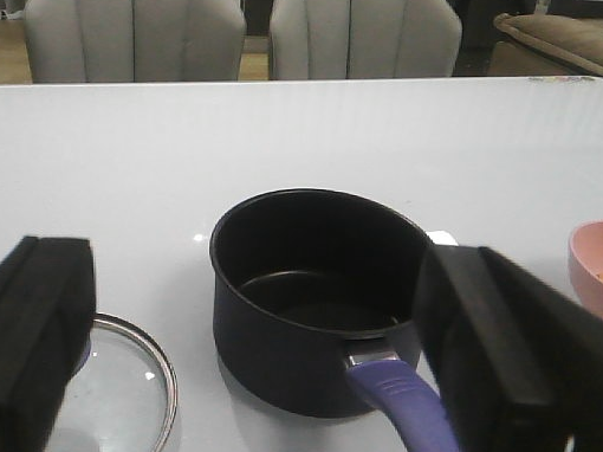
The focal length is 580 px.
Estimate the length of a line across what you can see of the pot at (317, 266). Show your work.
Actual span ≈ 17.8 cm
Edge pixels: (309, 190), (339, 416)
Apparent span = √((339 − 309)² + (416 − 190)²) = 228 px
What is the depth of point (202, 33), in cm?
135.3
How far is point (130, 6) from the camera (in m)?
1.38
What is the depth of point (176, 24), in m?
1.38
